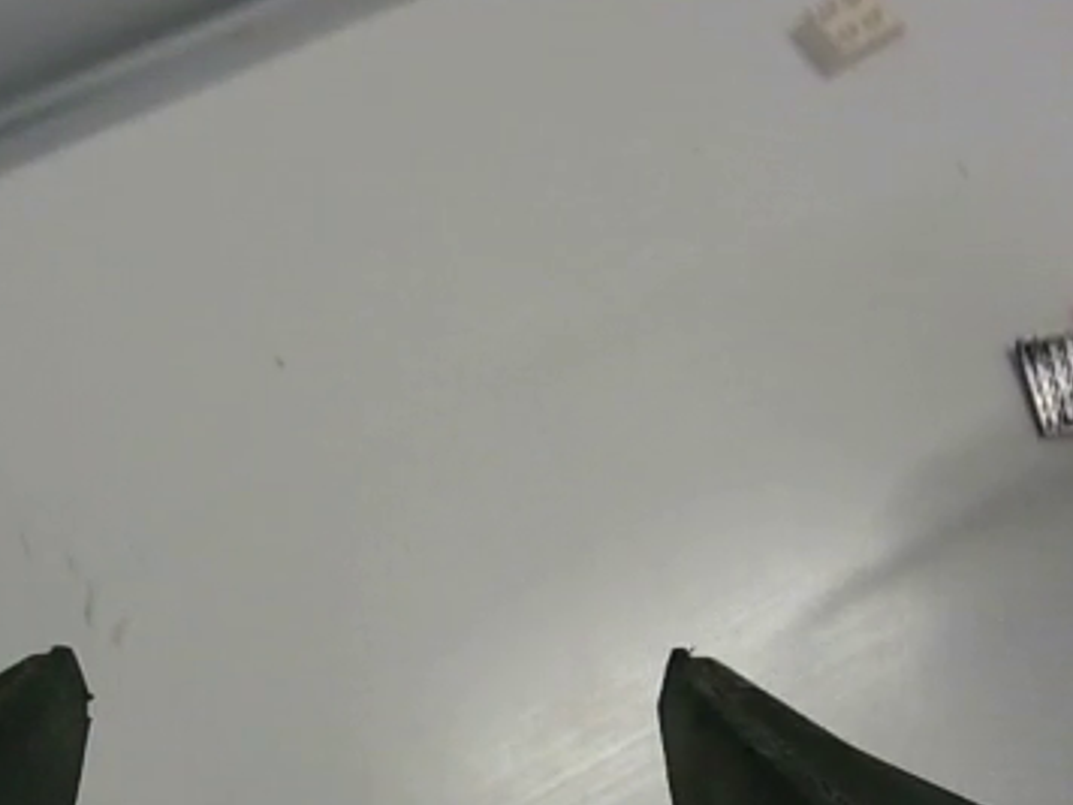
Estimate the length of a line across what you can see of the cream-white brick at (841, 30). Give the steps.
True span ~ 5.0 cm
Endpoints: (803, 53), (885, 4)
Apparent span = sqrt((885 - 803)**2 + (53 - 4)**2) = 96 px
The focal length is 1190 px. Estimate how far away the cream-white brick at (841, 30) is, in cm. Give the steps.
Depth = focal length * true span / apparent span = 1190 * 5.0 / 96 = 62.0 cm
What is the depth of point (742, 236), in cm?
57.2
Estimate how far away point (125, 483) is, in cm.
52.0
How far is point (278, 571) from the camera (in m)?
0.511
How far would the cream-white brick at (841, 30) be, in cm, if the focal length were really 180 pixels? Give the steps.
Depth = focal length * true span / apparent span = 180 * 5.0 / 96 = 9.4 cm
